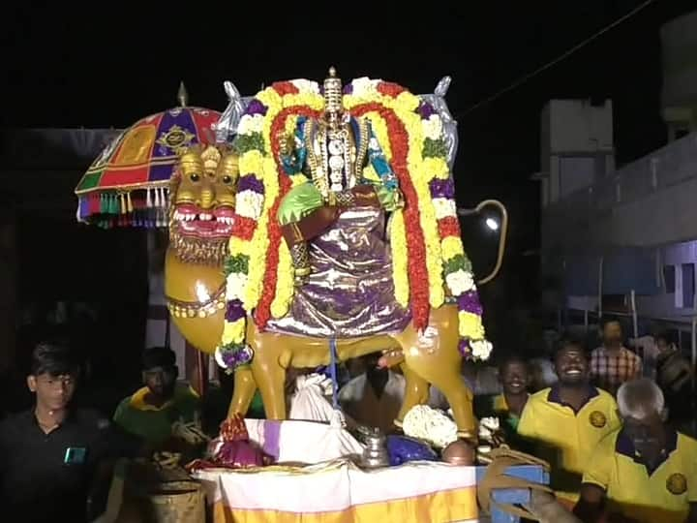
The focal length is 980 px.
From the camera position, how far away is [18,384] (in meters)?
6.20

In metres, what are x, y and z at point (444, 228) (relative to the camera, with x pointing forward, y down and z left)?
(4.12, -0.14, -0.41)

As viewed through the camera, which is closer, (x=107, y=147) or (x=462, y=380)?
(x=462, y=380)

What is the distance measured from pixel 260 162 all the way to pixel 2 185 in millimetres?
4154

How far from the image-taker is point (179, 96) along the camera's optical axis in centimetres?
506

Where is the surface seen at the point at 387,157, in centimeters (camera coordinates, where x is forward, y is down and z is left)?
(417, -44, -17)

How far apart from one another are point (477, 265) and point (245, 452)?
472 centimetres

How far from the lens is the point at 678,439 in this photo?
4.04m

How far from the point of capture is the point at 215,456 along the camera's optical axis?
12.6 feet

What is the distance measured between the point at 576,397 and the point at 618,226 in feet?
16.2

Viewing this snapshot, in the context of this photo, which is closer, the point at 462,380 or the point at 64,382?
the point at 64,382

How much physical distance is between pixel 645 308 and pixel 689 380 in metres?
2.35

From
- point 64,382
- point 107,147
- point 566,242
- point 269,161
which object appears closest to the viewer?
point 64,382

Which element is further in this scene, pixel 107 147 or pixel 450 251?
pixel 107 147

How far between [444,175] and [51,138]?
170 inches

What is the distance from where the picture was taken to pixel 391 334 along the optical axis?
4.07 meters

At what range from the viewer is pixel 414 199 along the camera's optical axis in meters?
4.14

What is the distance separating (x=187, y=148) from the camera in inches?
165

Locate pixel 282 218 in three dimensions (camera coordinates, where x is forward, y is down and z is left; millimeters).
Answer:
(3887, -171, 263)

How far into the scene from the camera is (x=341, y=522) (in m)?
3.55

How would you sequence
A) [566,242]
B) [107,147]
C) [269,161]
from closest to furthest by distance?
1. [269,161]
2. [107,147]
3. [566,242]

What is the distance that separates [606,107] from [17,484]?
342 inches

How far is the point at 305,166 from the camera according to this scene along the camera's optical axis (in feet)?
13.5
